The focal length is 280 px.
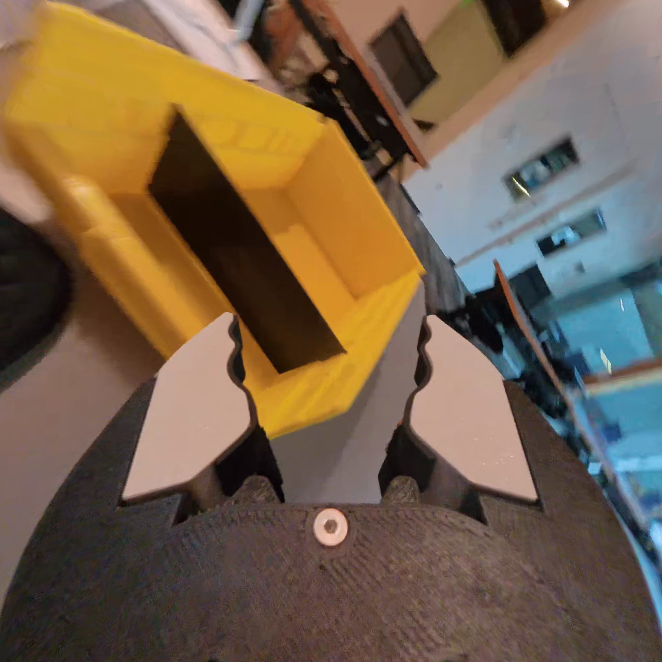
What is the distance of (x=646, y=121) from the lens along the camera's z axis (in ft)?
10.83

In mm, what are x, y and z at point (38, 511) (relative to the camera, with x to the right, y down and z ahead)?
(-128, 79, 124)

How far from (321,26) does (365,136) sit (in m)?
0.56

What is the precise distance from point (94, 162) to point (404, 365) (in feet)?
1.35

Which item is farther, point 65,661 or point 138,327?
point 138,327

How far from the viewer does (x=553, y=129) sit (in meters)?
3.54

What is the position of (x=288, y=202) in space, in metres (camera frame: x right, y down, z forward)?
(-0.057, -0.172, 0.380)

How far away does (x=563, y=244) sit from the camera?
170.49 inches

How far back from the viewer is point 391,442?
1.105 feet

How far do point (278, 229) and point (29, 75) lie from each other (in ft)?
0.75

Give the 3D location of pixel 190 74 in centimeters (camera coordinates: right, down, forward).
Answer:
(-8.6, -15.8, 17.5)

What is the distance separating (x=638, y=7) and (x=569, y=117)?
890 mm

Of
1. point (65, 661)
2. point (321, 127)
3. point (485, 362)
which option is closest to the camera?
point (65, 661)

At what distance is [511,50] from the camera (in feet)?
15.05

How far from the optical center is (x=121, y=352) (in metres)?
0.17

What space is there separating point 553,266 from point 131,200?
580.9 cm

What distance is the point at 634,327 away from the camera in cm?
433.0

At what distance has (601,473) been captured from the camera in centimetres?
312.5

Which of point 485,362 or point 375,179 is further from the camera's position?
point 375,179

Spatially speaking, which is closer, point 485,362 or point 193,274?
point 485,362

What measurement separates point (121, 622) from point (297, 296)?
0.18 m

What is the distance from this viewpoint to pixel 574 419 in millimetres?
2416

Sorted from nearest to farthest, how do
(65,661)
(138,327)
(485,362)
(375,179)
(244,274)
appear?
1. (65,661)
2. (485,362)
3. (138,327)
4. (244,274)
5. (375,179)
